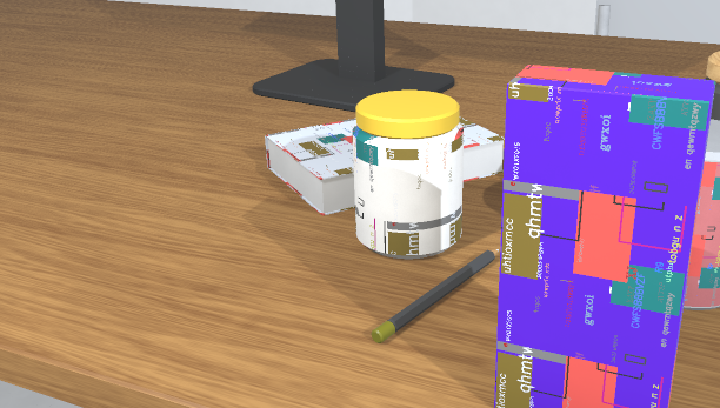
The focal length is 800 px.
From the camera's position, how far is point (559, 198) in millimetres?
367

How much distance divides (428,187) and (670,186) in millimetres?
237

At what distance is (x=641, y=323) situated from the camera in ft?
1.224

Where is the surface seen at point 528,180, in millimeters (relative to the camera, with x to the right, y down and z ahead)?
(79, -11, 370)

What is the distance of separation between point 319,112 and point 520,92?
0.585 metres

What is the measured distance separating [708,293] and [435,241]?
18.8 cm

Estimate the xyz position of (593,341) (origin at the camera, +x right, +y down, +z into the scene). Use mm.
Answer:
(115, 68, 388)

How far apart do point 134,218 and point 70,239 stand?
5.5 centimetres

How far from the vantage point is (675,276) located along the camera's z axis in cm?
35.7

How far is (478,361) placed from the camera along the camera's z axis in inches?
18.56

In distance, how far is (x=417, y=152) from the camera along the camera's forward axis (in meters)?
0.550

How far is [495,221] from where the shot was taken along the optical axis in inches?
25.34

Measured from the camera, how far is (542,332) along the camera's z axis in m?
0.399

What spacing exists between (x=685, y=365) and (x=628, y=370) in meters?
0.095

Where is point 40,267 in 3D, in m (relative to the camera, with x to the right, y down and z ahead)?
(-0.236, 0.047, 0.600)

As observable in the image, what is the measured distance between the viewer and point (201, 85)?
104.7 centimetres

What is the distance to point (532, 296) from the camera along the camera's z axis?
0.393 meters
